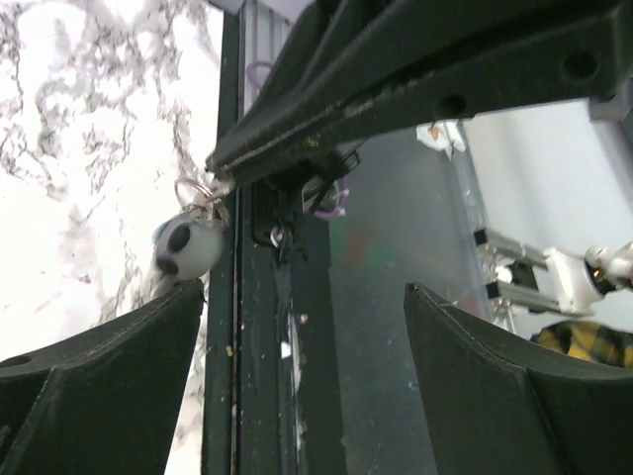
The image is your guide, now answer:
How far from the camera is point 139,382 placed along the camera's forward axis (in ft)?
0.325

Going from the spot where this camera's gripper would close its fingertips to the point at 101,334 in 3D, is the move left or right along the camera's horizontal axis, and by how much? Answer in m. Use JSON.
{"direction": "left", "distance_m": 0.046}

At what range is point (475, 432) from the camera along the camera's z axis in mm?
83

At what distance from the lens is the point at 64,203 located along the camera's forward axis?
13.00 inches

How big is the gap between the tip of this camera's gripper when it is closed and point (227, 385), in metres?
0.260

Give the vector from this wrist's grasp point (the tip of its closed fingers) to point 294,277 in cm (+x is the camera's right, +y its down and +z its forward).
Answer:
(-2.3, 2.3, 30.5)

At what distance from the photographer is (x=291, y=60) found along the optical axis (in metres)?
0.143

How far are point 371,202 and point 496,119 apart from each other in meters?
2.198

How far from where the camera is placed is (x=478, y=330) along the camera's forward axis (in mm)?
94

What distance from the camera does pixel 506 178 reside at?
7.398 feet

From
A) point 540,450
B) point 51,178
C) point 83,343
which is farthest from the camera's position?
point 51,178

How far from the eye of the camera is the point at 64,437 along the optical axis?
0.070m

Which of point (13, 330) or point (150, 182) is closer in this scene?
point (13, 330)

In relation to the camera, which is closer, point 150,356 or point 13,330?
point 150,356

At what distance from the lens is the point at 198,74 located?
47.7cm

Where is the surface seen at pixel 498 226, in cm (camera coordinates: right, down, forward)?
(103.4, -9.3, 221.8)

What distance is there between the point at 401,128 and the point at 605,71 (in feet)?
0.173

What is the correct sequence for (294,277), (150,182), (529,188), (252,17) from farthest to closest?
(529,188), (252,17), (294,277), (150,182)

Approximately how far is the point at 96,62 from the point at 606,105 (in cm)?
44.7

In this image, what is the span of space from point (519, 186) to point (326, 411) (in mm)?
2151

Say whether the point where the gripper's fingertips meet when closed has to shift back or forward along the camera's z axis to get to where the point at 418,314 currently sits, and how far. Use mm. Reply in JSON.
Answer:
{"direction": "back", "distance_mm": 20}

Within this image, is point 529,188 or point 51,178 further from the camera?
point 529,188

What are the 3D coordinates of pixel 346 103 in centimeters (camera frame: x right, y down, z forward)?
(0.8, -4.2, 11.7)

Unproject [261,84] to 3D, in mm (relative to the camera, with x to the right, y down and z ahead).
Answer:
(-80, -220, 539)

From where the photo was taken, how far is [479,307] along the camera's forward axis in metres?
0.691

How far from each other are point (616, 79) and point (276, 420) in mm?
378

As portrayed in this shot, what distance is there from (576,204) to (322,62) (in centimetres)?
224.3
